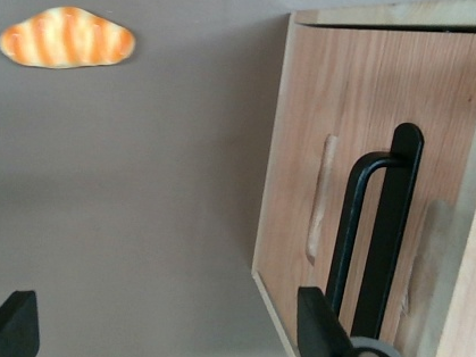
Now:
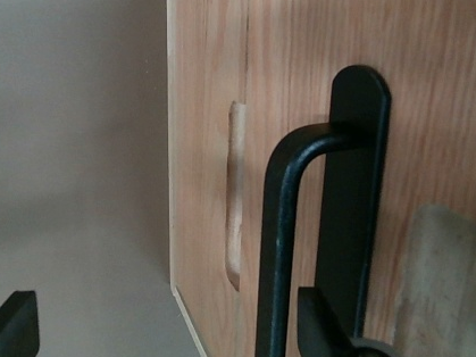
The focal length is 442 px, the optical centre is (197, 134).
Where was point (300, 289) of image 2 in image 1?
on the gripper
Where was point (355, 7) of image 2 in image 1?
[412, 91]
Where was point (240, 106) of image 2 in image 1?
[333, 137]
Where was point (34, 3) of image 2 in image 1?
[194, 48]
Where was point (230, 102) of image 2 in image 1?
[326, 134]
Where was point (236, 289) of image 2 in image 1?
[312, 264]
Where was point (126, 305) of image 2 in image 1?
[216, 278]
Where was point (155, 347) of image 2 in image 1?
[231, 317]
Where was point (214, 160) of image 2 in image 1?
[307, 173]
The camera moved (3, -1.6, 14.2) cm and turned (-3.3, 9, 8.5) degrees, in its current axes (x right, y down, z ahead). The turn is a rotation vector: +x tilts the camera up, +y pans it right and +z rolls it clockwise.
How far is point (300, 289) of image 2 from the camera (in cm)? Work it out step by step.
Match in image 1: it moves with the camera, so can't triangulate
Depth by eye: about 14.2 cm
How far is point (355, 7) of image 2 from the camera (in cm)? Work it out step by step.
Match in image 1: (412, 91)
Lens distortion: small
Without the rotation = (412, 91) rotated by (3.3, -9, -8.5) degrees = (323, 44)
Shift in y = 44 - 7 = 37 px
Pixels from centre = 44 - 134 = -90 px
Depth = (focal length * move down - pixels from centre * move ahead) / shift = (442 * (-1.6) - (-90) * 14.2) / 37 = (-707.2 - (-1278)) / 37 = 570.8 / 37 = 15.4 cm
